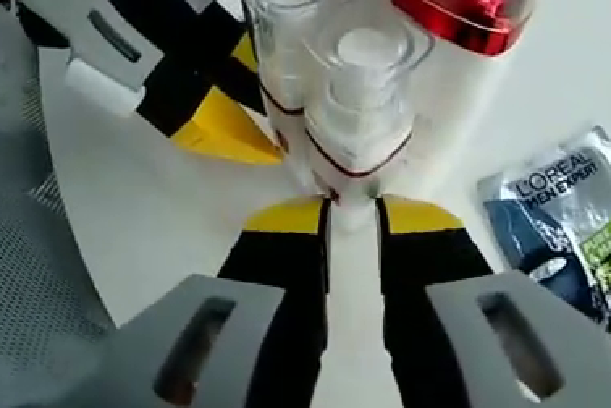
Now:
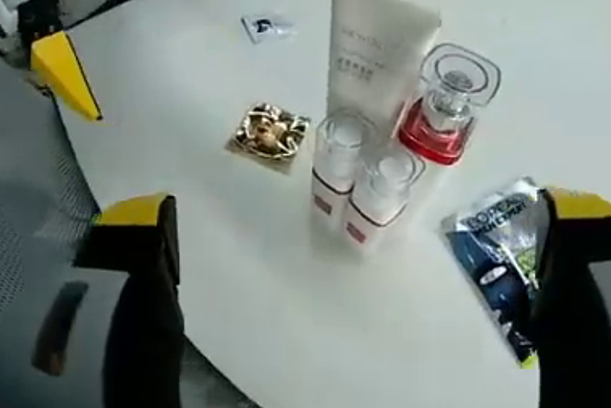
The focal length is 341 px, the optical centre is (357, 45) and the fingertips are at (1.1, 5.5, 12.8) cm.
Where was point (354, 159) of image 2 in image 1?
[301, 38]
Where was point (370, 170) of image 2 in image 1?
[326, 58]
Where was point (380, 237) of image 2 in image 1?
[361, 193]
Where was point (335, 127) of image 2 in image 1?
out of view
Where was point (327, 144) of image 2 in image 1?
[257, 9]
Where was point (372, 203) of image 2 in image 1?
[339, 132]
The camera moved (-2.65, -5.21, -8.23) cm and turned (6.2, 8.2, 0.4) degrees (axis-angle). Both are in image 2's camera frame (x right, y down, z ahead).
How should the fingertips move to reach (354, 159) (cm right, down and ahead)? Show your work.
In image 1: (301, 38)
Lens distortion: small
Corrected for the turn = (301, 38) rotated by (-6.2, -8.2, -0.4) degrees = (249, 76)
Shift in x = 249 − 354 = -105 px
Pixels from centre = 249 − 357 = -108 px
Depth = (focal length × move right − pixels from centre × move ahead) ÷ shift = (341 × (-2.65) − (-108) × (-8.23)) ÷ (-105) = (-903.65 − 888.84) ÷ (-105) = -1792.49 ÷ (-105) = 17.1 cm
Right of the camera ≈ -0.1 cm
Down from the camera ≈ 5.9 cm
From the fingertips = (right, down, depth) − fingertips = (-0.1, 5.9, 17.1) − (1.1, 5.5, 12.8) = (-1.2, 0.4, 4.3) cm
Between the fingers? no
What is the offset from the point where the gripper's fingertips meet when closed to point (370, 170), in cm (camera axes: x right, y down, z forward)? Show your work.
In image 1: (326, 58)
Lens distortion: small
Corrected for the turn = (326, 58) rotated by (-6.2, -8.2, -0.4) degrees = (275, 96)
Shift in x = 275 − 370 = -95 px
Pixels from centre = 275 − 357 = -82 px
Depth = (focal length × move right − pixels from centre × move ahead) ÷ shift = (341 × (-2.65) − (-82) × (-8.23)) ÷ (-95) = (-903.65 − 674.86) ÷ (-95) = -1578.51 ÷ (-95) = 16.6 cm
Right of the camera ≈ 0.7 cm
Down from the camera ≈ 6.4 cm
From the fingertips = (right, down, depth) − fingertips = (0.7, 6.4, 16.6) − (1.1, 5.5, 12.8) = (-0.4, 0.9, 3.8) cm
Between the fingers? no
